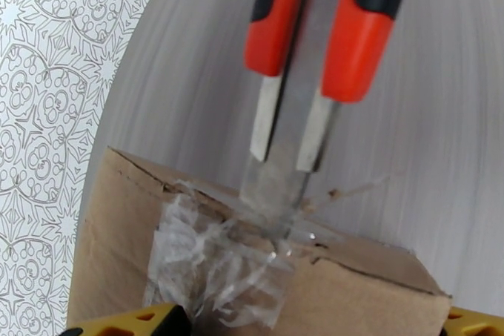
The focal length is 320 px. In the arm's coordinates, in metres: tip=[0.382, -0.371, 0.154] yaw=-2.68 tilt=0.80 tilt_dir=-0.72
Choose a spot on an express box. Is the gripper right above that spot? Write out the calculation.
Express box: at (345, 322)
Where the gripper would land: (299, 327)
Gap right in the picture ≈ 0.018 m
Gap up in the picture ≈ 0.007 m
Picture right, in the arm's axes = (cos(yaw), sin(yaw)) = (cos(-2.68), sin(-2.68)) = (-0.895, -0.445)
Picture up, in the arm's axes = (-sin(yaw), cos(yaw)) = (0.445, -0.895)
Move = gap right · picture right + gap up · picture up = 0.018 · (-0.895, -0.445) + 0.007 · (0.445, -0.895) = (-0.013, -0.014) m
New position = tip + move = (0.382, -0.371) + (-0.013, -0.014) = (0.369, -0.385) m
Length of the move = √((-0.013)² + (-0.014)²) = 0.019 m
Lined up (within 0.02 m)? 0.019 < 0.02, so yes
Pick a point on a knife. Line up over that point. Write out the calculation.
Knife: at (310, 47)
Where the gripper would land: (299, 327)
Gap right in the picture ≈ 0.017 m
Gap up in the picture ≈ 0.068 m
Picture right, in the arm's axes = (cos(yaw), sin(yaw)) = (cos(-2.68), sin(-2.68)) = (-0.895, -0.445)
Picture up, in the arm's axes = (-sin(yaw), cos(yaw)) = (0.445, -0.895)
Move = gap right · picture right + gap up · picture up = 0.017 · (-0.895, -0.445) + 0.068 · (0.445, -0.895) = (0.015, -0.068) m
New position = tip + move = (0.382, -0.371) + (0.015, -0.068) = (0.397, -0.439) m
Length of the move = √(0.015² + (-0.068)²) = 0.070 m
Lined up already (within 0.02 m)? 0.070 ≥ 0.02, so no
